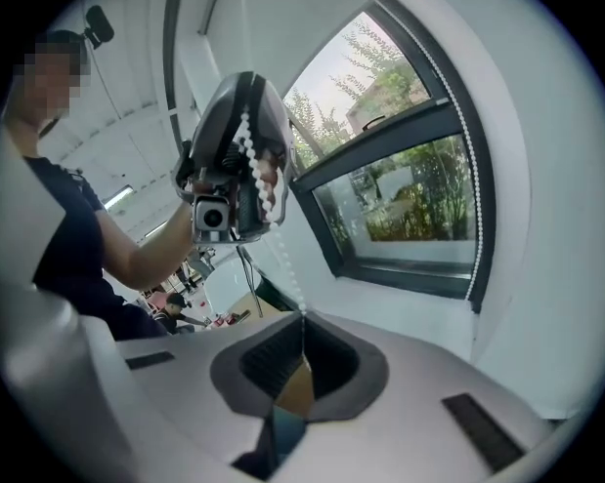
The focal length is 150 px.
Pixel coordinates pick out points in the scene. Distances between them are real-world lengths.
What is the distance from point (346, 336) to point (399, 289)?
0.73m

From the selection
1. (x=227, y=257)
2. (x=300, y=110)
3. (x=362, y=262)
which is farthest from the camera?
(x=227, y=257)

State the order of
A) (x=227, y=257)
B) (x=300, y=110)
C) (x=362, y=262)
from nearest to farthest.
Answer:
(x=300, y=110)
(x=362, y=262)
(x=227, y=257)

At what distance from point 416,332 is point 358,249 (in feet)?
2.28

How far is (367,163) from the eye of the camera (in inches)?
17.29

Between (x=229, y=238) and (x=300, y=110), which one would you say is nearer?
(x=229, y=238)

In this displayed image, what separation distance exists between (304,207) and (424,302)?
0.75 meters

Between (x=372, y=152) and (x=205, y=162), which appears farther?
(x=372, y=152)

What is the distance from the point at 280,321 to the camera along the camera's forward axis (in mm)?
89

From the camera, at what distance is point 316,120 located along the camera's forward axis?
64.8cm

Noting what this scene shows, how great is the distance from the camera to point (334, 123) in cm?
60.2

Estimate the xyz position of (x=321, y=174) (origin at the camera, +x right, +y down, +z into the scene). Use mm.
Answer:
(81, -296, 609)

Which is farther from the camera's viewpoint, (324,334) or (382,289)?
(382,289)

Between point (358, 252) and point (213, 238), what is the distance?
1041 millimetres

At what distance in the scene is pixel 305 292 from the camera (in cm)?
84.5

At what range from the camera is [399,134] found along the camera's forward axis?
311mm

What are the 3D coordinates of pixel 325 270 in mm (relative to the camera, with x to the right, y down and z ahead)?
(148, 186, 913)

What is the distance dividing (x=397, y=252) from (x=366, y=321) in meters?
0.46

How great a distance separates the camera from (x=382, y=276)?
2.319 feet

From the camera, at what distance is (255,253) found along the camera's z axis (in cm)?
150.1

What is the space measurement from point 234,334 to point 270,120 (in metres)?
0.14

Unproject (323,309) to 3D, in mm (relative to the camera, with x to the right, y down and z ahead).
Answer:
(114, 387, 784)

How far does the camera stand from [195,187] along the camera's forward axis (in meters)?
0.14
